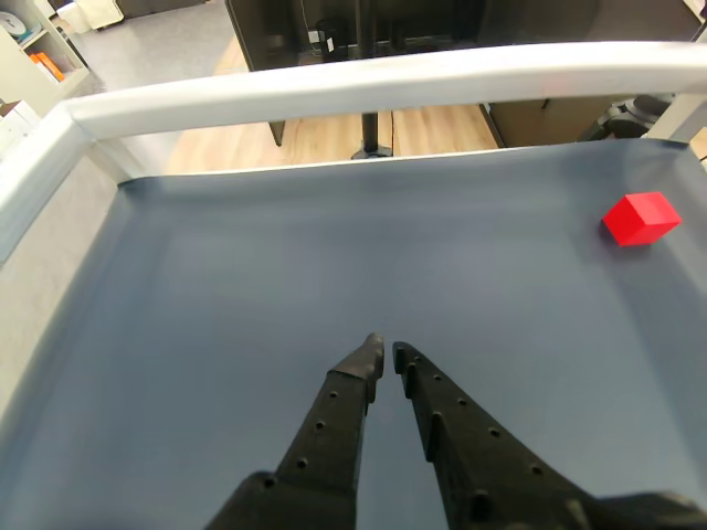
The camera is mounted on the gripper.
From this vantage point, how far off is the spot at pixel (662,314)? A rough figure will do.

Estimated at 22 cm.

